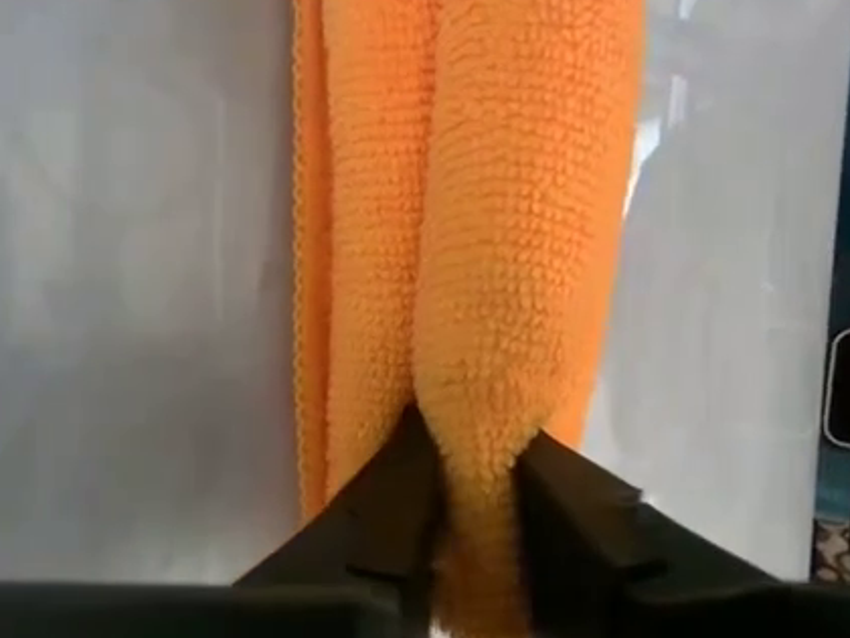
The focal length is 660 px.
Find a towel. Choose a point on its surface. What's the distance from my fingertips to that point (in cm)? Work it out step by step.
Where the fingertips would meet: at (469, 455), depth: about 11.0 cm
Towel: at (468, 67), depth: about 9.2 cm
Ahead = object depth - fingertip depth = 9.2 - 11.0 = -1.8 cm
Right of the fingertips: about -0.2 cm
Down from the fingertips: about -5.8 cm
Total distance = sqrt(ahead^2 + right^2 + down^2) = sqrt((-1.8)^2 + (-0.2)^2 + (-5.8)^2) = 6.1 cm
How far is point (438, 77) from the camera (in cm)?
9.7
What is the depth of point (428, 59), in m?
0.099
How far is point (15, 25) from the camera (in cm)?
7.6
